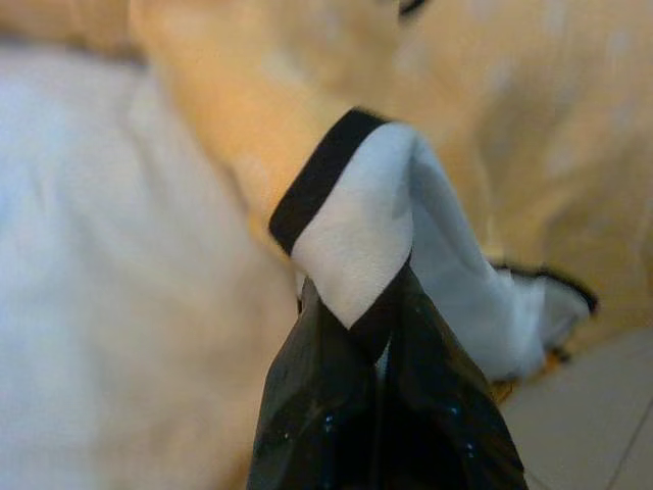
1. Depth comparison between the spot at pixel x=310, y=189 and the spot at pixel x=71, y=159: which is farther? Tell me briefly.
I'd go with the spot at pixel x=71, y=159.
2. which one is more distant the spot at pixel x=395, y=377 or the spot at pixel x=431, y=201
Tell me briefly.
The spot at pixel x=431, y=201 lies farther out.
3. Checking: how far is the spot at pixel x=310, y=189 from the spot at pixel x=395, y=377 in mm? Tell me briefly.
I get 33 mm.
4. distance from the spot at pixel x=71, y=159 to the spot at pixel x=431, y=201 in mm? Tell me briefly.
My estimate is 121 mm.
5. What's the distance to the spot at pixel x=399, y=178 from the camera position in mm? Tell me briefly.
Close to 72 mm.
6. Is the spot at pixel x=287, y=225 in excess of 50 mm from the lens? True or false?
True
